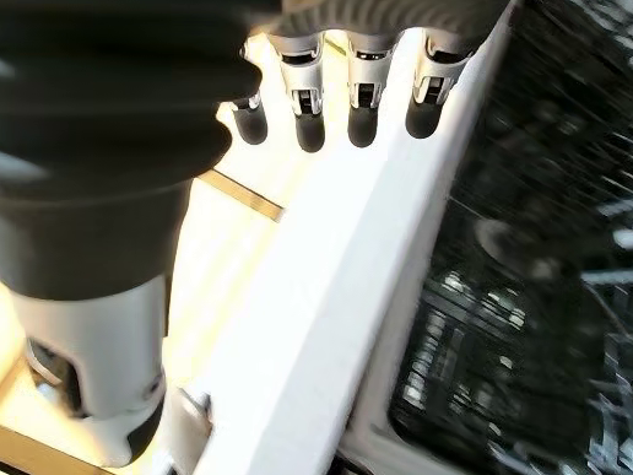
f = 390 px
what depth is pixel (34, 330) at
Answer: Approx. 6.5 centimetres
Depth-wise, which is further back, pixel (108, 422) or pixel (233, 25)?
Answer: Pixel (108, 422)
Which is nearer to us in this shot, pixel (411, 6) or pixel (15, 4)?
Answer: Pixel (15, 4)
